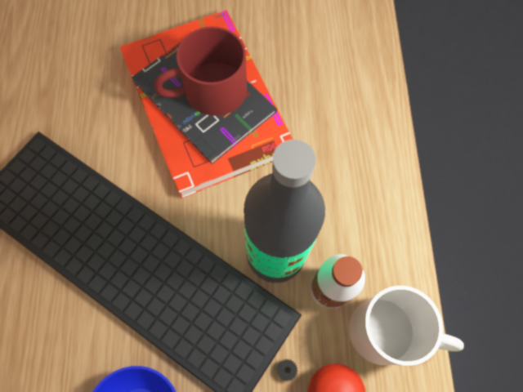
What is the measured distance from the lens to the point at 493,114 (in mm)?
1547

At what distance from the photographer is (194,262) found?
0.59 meters

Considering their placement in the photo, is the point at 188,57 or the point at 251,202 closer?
the point at 251,202

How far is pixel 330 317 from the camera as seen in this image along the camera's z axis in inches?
23.26

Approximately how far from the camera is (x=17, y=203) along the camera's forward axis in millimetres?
616

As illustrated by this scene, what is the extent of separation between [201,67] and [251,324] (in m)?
0.35

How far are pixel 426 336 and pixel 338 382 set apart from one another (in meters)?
0.11

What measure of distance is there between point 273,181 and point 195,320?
27.9 cm

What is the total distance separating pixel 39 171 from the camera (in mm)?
635

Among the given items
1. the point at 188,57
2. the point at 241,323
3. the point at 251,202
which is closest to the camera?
the point at 251,202

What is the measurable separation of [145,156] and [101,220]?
0.11 metres

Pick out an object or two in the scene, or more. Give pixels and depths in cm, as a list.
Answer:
- keyboard (142,268): 59.4 cm
- bottle (337,281): 48.6 cm

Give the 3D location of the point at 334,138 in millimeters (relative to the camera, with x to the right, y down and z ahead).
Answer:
(103, -81, 673)

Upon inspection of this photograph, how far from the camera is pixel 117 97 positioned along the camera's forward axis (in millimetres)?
690

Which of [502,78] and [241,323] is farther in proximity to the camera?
[502,78]

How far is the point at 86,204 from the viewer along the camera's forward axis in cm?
61.7

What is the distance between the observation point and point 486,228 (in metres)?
1.42

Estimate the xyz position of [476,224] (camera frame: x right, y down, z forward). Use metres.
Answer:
(0.640, 0.087, 1.421)
